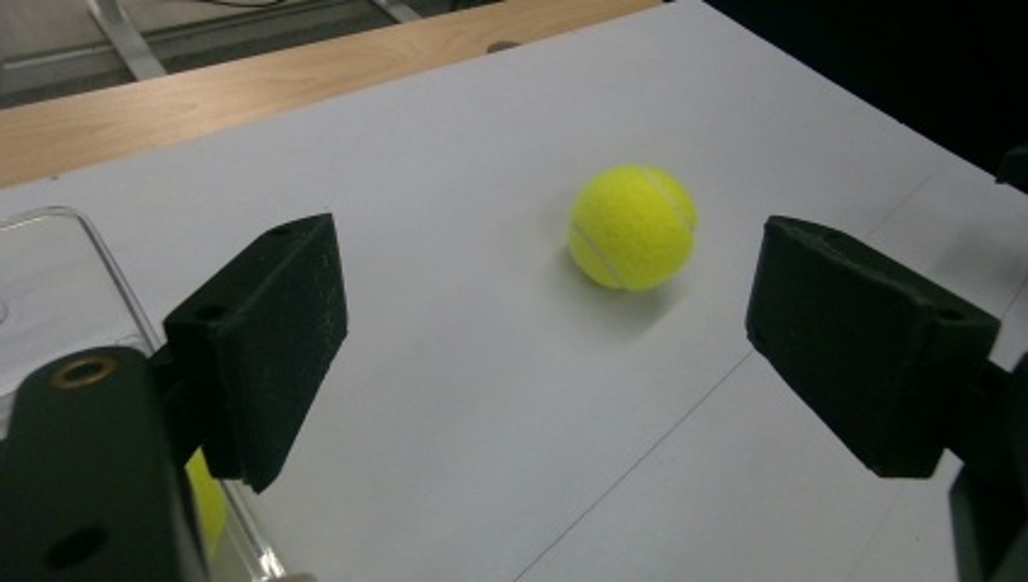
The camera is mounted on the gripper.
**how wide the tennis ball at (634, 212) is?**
It measures about 6.2 cm.

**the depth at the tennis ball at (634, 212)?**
About 25.4 cm.

